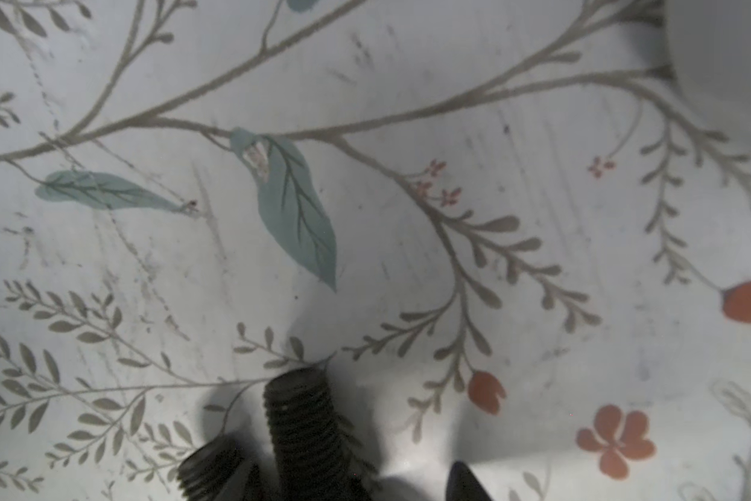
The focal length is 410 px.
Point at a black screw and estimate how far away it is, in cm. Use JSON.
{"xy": [312, 459], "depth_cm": 8.9}
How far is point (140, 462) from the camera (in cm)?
11.5
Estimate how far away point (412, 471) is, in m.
0.103
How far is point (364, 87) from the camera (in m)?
0.087
